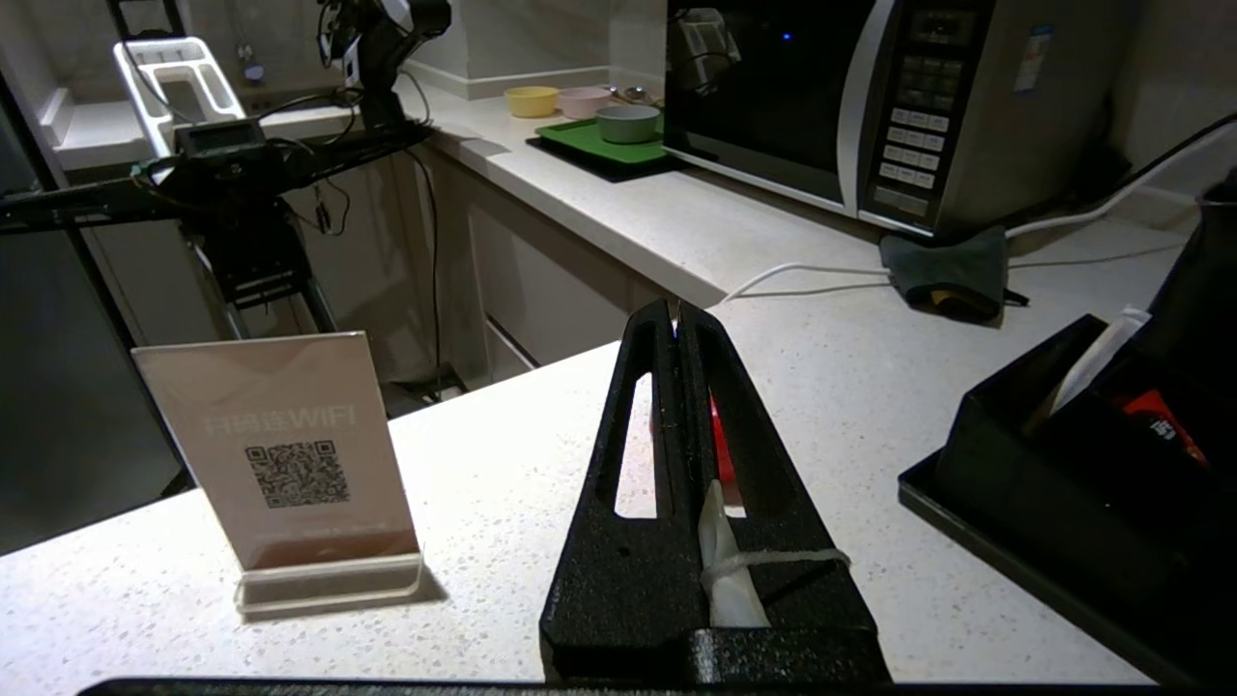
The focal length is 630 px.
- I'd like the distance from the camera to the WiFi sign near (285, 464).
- It's about 32.4 cm away.
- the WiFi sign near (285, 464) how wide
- 10.0 cm
